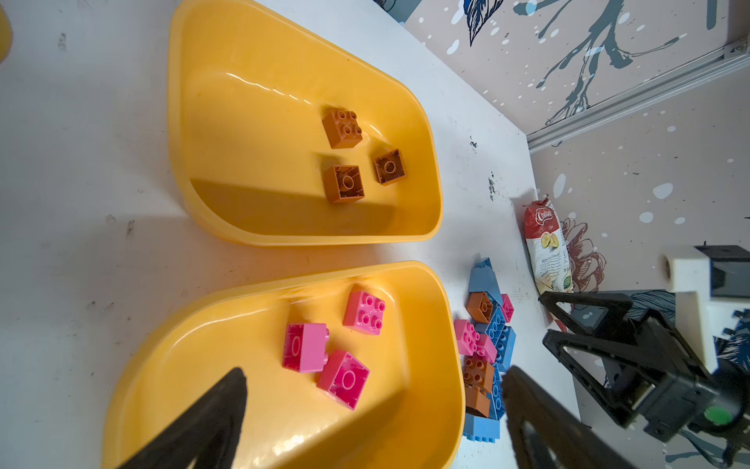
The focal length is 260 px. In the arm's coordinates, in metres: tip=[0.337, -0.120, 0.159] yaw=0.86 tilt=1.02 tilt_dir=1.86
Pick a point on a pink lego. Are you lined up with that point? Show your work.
Pink lego: at (342, 380)
Spot straight below the gripper: (248, 352)
Gap right in the picture ≈ 0.069 m
Gap up in the picture ≈ -0.021 m
Picture right, in the arm's axes = (cos(yaw), sin(yaw)) = (cos(0.86), sin(0.86)) = (0.652, 0.758)
Picture up, in the arm's axes = (-sin(yaw), cos(yaw)) = (-0.758, 0.652)
Move = gap right · picture right + gap up · picture up = 0.069 · (0.652, 0.758) + (-0.021) · (-0.758, 0.652) = (0.061, 0.039) m
Target = tip + move = (0.337, -0.120) + (0.061, 0.039) = (0.398, -0.081) m
Length of the move = √(0.061² + 0.039²) = 0.072 m
Lined up (within 0.02 m)? 0.072 ≥ 0.02, so no
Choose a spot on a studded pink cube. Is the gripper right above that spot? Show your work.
Studded pink cube: at (365, 306)
Spot straight below the gripper: (248, 352)
Gap right in the picture ≈ 0.095 m
Gap up in the picture ≈ 0.033 m
Picture right, in the arm's axes = (cos(yaw), sin(yaw)) = (cos(0.86), sin(0.86)) = (0.652, 0.758)
Picture up, in the arm's axes = (-sin(yaw), cos(yaw)) = (-0.758, 0.652)
Move = gap right · picture right + gap up · picture up = 0.095 · (0.652, 0.758) + 0.033 · (-0.758, 0.652) = (0.037, 0.094) m
Target = tip + move = (0.337, -0.120) + (0.037, 0.094) = (0.374, -0.026) m
Length of the move = √(0.037² + 0.094²) = 0.101 m
Lined up (within 0.02 m)? 0.101 ≥ 0.02, so no
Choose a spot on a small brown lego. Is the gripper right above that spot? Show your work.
Small brown lego: at (342, 179)
Spot straight below the gripper: (248, 352)
Gap right in the picture ≈ 0.058 m
Gap up in the picture ≈ 0.144 m
Picture right, in the arm's axes = (cos(yaw), sin(yaw)) = (cos(0.86), sin(0.86)) = (0.652, 0.758)
Picture up, in the arm's axes = (-sin(yaw), cos(yaw)) = (-0.758, 0.652)
Move = gap right · picture right + gap up · picture up = 0.058 · (0.652, 0.758) + 0.144 · (-0.758, 0.652) = (-0.071, 0.138) m
Target = tip + move = (0.337, -0.120) + (-0.071, 0.138) = (0.266, 0.018) m
Length of the move = √((-0.071)² + 0.138²) = 0.155 m
Lined up (within 0.02 m)? 0.155 ≥ 0.02, so no
